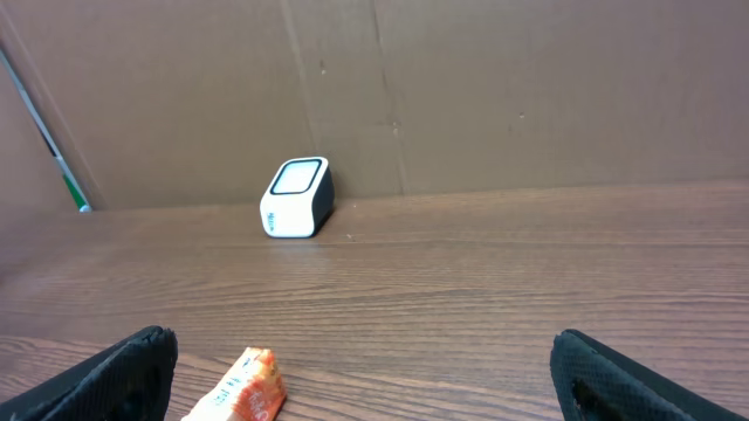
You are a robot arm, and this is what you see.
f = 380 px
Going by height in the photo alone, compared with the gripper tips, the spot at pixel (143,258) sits higher.
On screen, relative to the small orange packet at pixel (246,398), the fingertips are higher.
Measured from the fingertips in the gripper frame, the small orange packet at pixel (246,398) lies 3.5 inches to the left, 6.4 inches down and 4.5 inches forward.
